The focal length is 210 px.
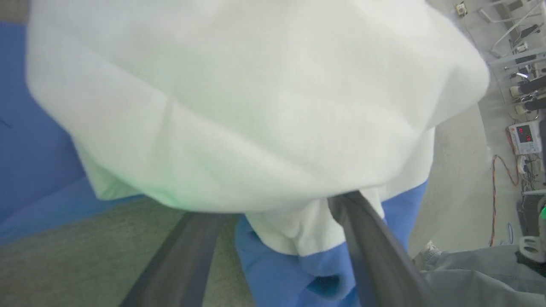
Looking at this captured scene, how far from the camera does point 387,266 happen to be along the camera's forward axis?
57 millimetres
